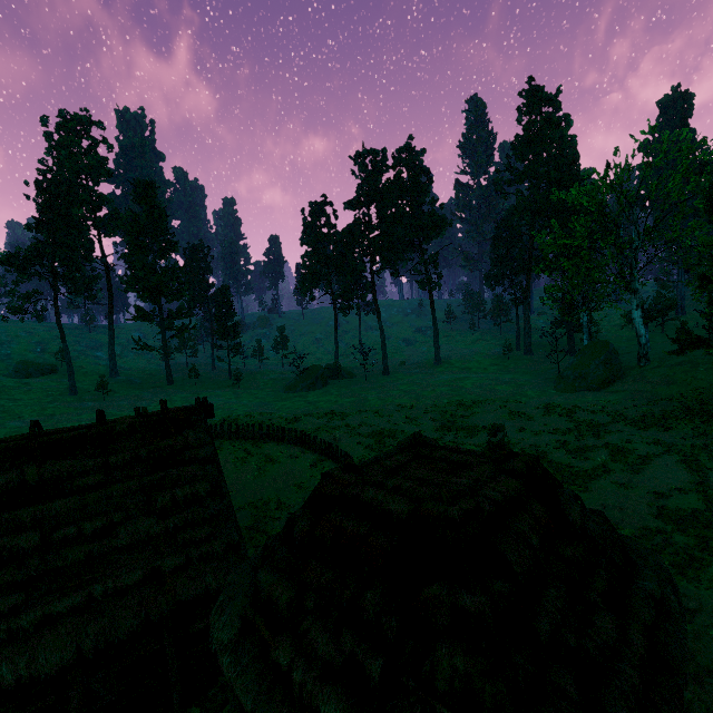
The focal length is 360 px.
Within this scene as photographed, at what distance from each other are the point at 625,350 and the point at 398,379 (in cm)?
3569

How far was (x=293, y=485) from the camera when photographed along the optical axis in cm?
2305

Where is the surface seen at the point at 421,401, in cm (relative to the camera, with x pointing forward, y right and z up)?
(3884, 710, -492)

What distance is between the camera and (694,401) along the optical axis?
27.4 meters

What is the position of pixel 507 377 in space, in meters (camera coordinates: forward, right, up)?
(47.66, 20.18, -2.76)

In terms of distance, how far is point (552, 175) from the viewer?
52000 mm

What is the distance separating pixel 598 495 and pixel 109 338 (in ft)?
231

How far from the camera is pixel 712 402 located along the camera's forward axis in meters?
26.4

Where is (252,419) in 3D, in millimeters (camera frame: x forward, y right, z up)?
(32031, -9359, -5656)

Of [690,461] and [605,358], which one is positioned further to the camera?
[605,358]

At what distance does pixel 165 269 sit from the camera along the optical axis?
191ft

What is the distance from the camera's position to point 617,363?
37.1 meters

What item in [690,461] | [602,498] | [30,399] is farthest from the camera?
[30,399]

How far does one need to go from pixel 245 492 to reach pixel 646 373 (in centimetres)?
3828

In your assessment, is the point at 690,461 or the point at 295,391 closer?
the point at 690,461

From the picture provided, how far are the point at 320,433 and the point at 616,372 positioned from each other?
102ft

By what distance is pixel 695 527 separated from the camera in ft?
45.0

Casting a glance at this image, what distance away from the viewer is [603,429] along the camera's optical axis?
85.5 feet

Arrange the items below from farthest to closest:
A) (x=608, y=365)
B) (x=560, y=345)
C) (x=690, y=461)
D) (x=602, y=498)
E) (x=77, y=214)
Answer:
(x=560, y=345), (x=77, y=214), (x=608, y=365), (x=690, y=461), (x=602, y=498)

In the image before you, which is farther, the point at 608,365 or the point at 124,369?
the point at 124,369

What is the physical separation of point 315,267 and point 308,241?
4639 mm

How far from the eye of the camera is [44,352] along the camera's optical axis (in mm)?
67750

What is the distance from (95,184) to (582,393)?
257 ft
